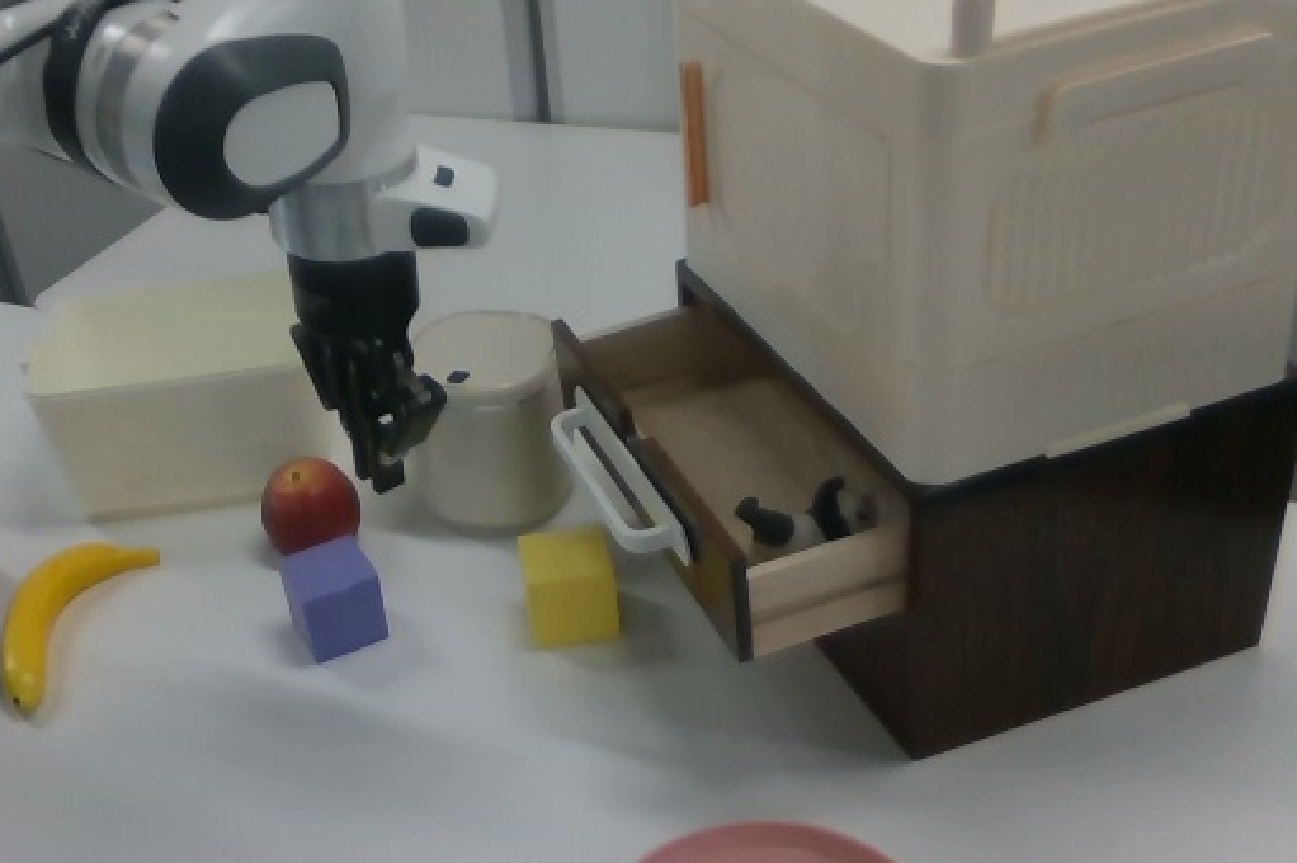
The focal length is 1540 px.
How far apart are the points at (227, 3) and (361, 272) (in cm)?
17.5
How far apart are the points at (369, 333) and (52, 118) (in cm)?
21.0
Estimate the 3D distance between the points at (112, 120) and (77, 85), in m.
0.032
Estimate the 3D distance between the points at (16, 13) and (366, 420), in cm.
30.1
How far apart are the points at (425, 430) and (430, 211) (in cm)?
15.0
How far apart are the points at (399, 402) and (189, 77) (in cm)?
25.0
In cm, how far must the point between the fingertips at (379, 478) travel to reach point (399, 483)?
2.2
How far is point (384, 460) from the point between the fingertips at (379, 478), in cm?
3.5
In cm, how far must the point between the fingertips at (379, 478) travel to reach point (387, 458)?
3.9
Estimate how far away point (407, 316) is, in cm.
88.8
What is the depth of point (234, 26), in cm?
72.8
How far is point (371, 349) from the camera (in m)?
0.895
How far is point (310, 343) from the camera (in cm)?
95.7
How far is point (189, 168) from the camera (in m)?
0.727
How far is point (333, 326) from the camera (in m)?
0.876
